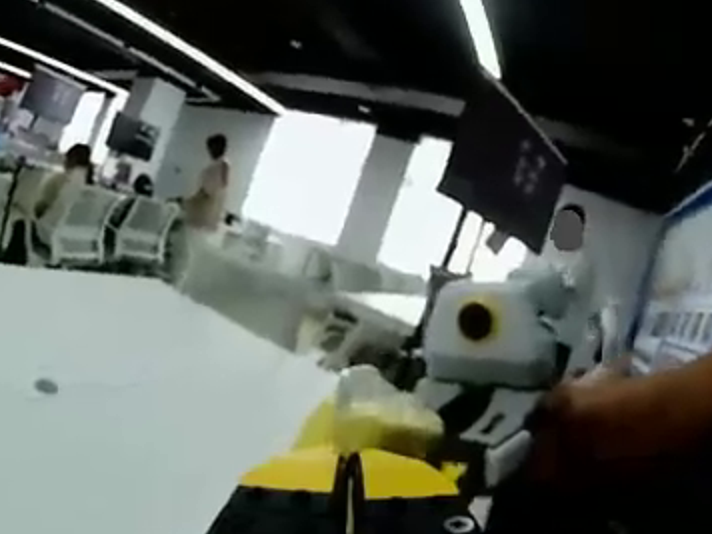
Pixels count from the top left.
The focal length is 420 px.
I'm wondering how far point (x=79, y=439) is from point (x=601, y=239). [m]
approximately 4.595 m
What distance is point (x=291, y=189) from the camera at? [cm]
approximately 543.9 cm
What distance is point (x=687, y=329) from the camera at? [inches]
approximately 87.0 in
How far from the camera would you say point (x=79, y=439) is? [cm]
approximately 41.4 cm
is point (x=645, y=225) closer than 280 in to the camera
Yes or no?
yes
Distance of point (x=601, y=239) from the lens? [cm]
approximately 392.9 cm
